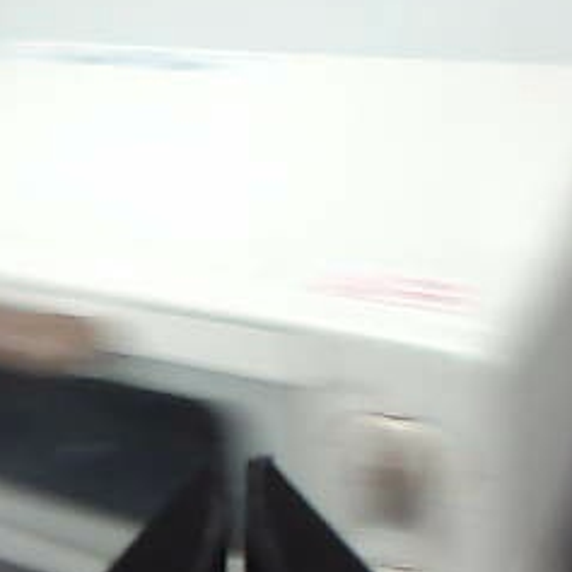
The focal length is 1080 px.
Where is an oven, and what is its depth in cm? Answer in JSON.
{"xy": [211, 314], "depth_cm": 37.6}
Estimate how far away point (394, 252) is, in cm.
38.4
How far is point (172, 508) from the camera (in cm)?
10.9
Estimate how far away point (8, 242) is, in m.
0.437
